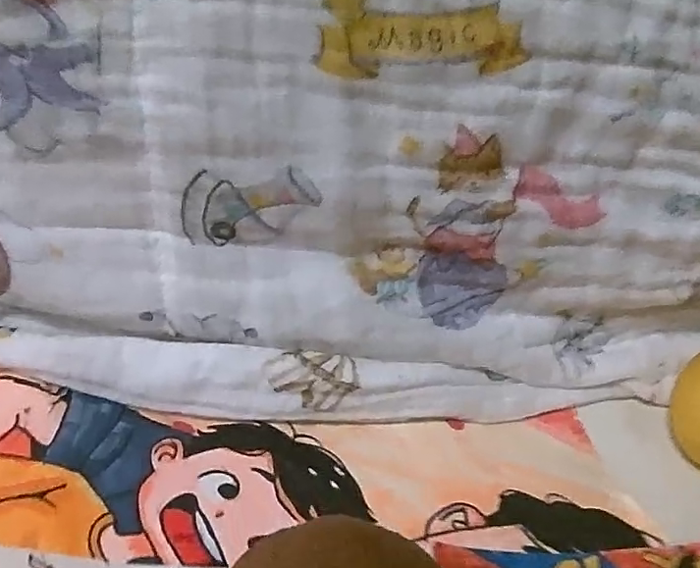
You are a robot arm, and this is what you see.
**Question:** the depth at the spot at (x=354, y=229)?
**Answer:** 25.5 centimeters.

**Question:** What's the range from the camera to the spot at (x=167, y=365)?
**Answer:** 25.6 centimeters.

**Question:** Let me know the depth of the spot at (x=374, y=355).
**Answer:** 27.6 centimeters.

